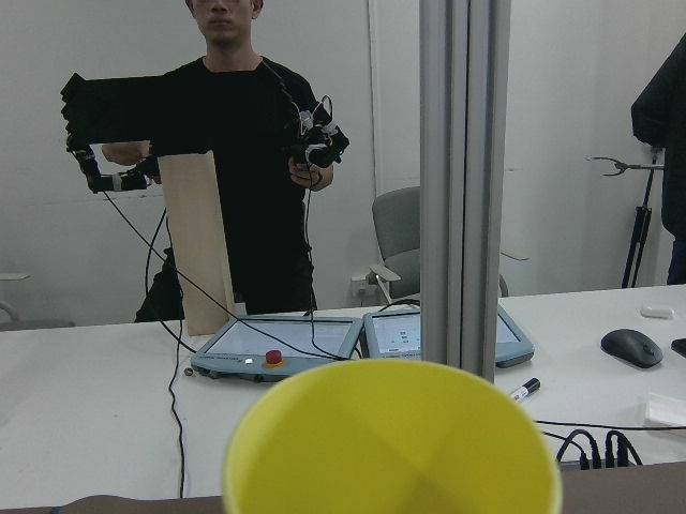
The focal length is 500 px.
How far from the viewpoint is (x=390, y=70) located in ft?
7.262

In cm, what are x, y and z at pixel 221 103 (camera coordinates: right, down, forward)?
(-23.8, -30.6, 97.2)

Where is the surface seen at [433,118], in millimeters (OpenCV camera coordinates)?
(69, -108, 380)

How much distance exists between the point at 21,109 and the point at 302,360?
6.549 ft

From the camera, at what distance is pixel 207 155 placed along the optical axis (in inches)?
40.07

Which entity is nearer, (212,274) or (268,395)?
(268,395)

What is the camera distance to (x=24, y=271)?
2.356 m

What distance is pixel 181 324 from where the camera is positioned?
117.1 centimetres

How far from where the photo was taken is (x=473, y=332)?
1.407 ft

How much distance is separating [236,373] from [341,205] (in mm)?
1576

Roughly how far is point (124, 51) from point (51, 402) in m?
1.723

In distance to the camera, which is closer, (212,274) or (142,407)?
(142,407)

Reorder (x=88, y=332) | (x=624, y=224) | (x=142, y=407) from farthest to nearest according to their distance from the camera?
(x=624, y=224)
(x=88, y=332)
(x=142, y=407)

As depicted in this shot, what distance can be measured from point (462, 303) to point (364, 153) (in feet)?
6.473

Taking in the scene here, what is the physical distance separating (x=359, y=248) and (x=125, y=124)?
1.584 metres

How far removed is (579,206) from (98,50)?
230.4 centimetres

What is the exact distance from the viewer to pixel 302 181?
110.9 cm

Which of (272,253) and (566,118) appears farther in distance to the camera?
(566,118)

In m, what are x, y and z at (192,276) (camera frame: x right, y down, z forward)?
(-0.326, 0.036, 1.075)

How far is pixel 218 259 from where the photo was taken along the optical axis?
107.4 centimetres

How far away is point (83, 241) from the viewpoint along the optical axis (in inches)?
91.79

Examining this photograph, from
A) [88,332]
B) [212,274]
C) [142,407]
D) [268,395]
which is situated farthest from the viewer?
[88,332]

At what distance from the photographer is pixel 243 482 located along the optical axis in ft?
0.388
